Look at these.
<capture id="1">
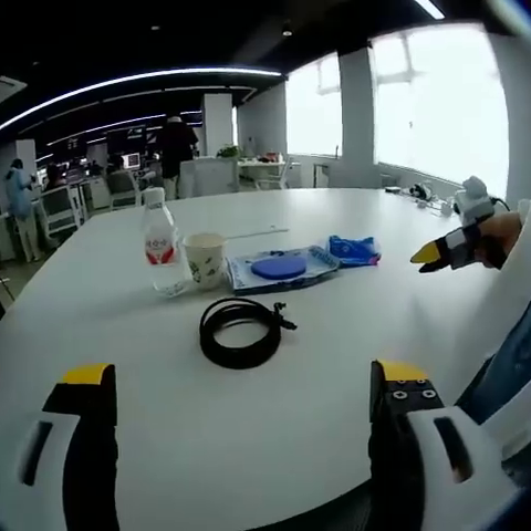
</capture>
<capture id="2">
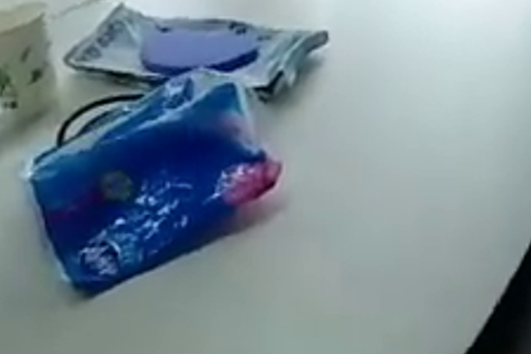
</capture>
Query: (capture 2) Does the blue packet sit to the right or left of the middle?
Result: left
